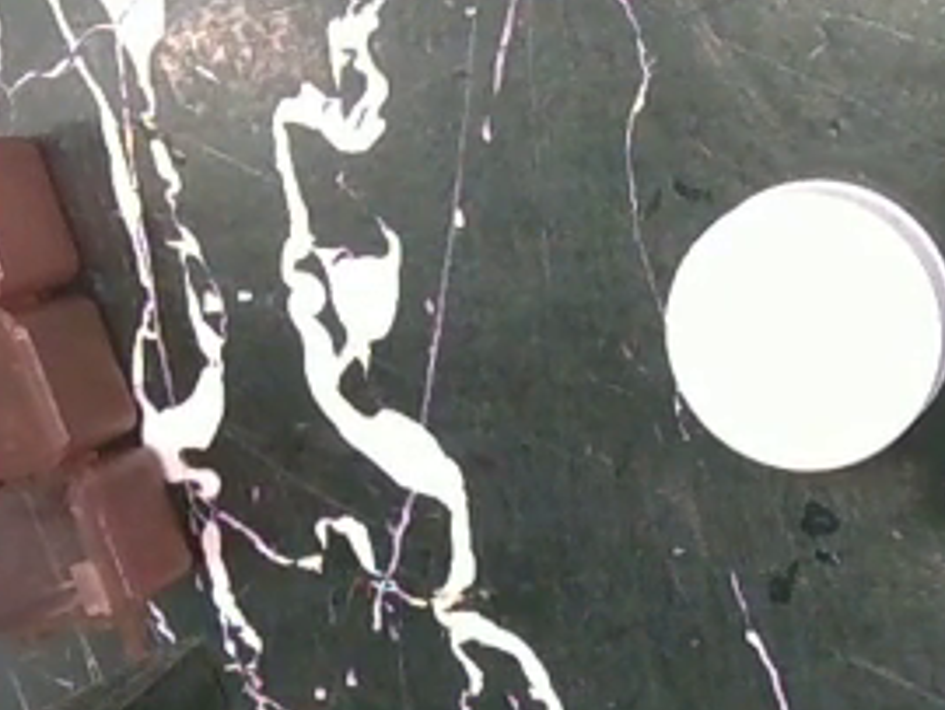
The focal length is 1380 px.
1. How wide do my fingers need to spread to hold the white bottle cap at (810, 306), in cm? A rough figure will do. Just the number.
4
